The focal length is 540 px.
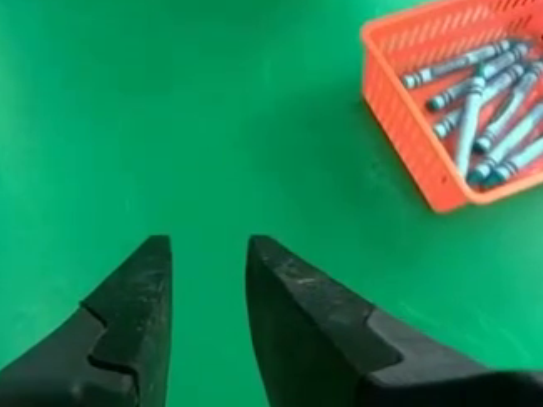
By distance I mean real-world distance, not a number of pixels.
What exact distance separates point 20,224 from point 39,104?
0.265ft

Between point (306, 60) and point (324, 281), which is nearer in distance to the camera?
point (324, 281)

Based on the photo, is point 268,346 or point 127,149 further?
point 127,149

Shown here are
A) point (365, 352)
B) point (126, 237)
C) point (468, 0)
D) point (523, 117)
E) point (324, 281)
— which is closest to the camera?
point (365, 352)

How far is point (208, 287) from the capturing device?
11.69 inches

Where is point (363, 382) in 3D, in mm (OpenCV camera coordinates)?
(10, 20, 65)

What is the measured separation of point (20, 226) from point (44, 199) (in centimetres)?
2.0

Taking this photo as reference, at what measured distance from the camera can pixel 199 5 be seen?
36.8 centimetres

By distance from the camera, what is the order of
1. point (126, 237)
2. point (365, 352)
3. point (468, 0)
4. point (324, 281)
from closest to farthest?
1. point (365, 352)
2. point (324, 281)
3. point (126, 237)
4. point (468, 0)

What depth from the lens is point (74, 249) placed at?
0.293 meters

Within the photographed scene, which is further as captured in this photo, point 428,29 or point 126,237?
point 428,29

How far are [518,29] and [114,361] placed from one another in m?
0.384

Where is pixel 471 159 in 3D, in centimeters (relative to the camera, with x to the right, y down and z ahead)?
(11.5, -2.7, 34.5)

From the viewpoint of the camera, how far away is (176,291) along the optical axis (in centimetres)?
29.3

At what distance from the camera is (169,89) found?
340mm

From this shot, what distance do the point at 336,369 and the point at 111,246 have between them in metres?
0.246

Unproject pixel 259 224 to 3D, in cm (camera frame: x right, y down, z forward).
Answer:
(-0.8, 1.2, 31.5)

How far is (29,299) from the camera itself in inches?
10.97

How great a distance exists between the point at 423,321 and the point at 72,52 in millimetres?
265

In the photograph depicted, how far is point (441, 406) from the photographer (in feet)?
0.171

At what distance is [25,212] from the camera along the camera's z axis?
29.5 cm

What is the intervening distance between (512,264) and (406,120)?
100 mm

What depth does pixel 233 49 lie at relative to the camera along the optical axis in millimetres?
358
